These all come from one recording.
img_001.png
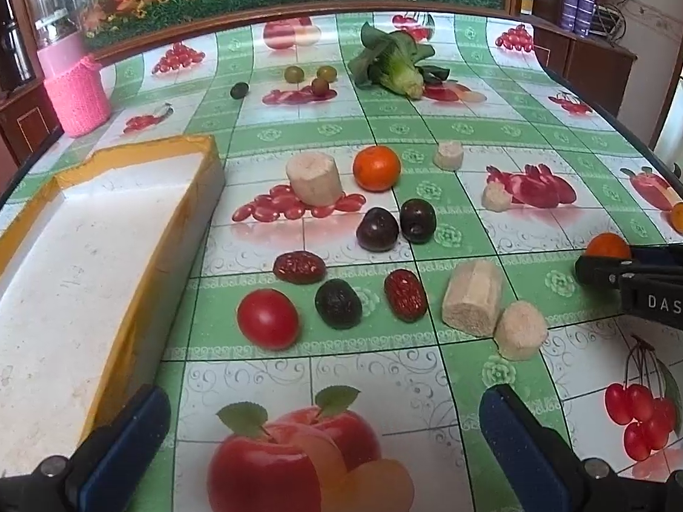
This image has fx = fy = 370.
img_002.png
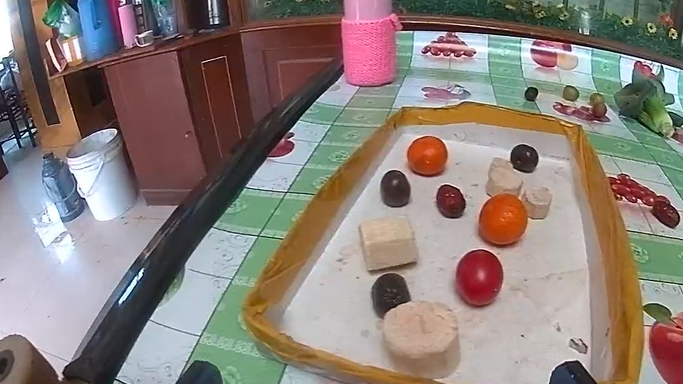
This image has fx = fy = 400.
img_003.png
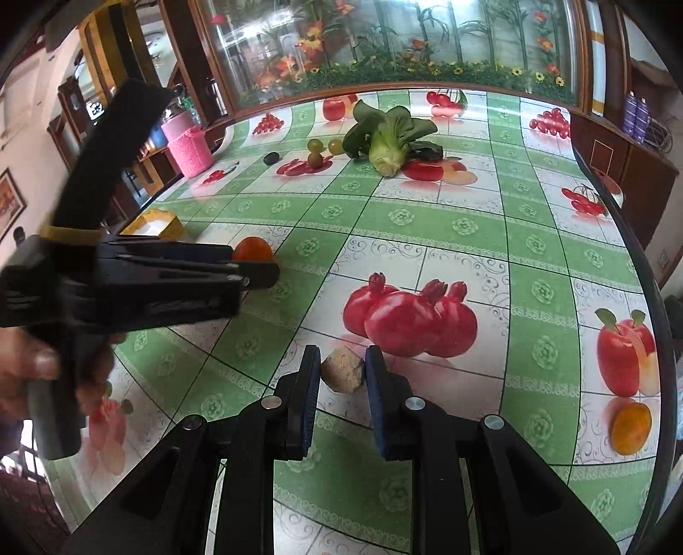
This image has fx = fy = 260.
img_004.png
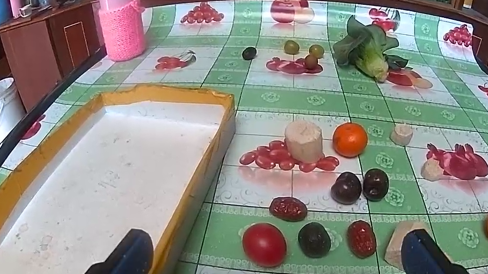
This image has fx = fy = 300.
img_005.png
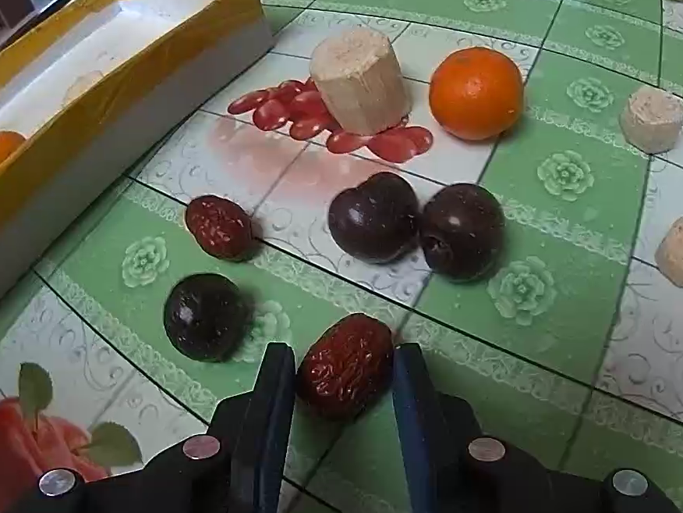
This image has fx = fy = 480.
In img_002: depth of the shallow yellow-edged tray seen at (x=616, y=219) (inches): 9
